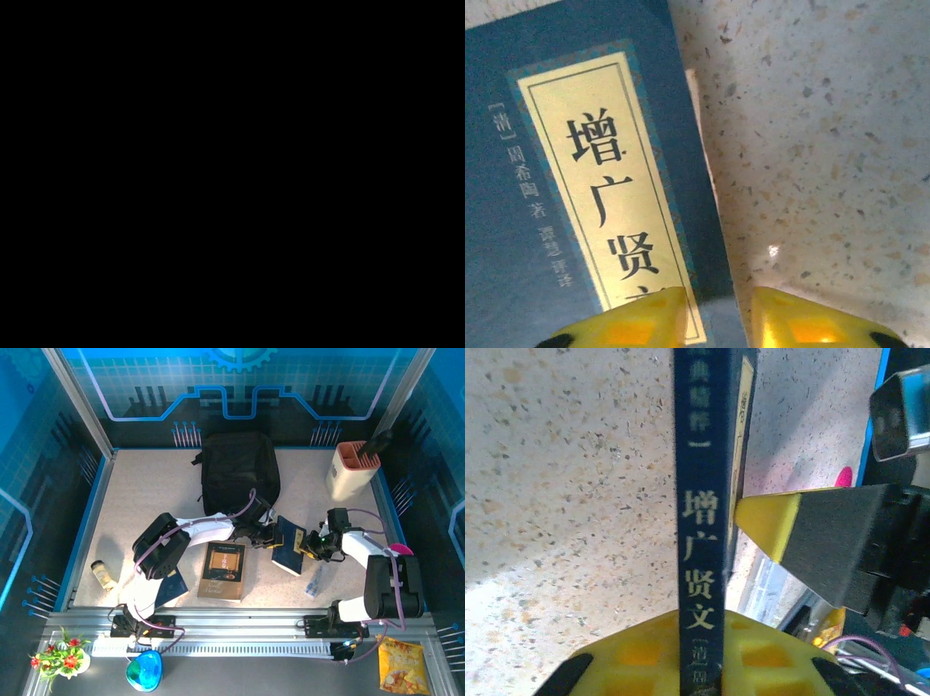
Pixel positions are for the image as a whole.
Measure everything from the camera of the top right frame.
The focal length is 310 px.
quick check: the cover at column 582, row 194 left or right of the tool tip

With respect to the fingers, the cover at column 582, row 194 is located on the left.

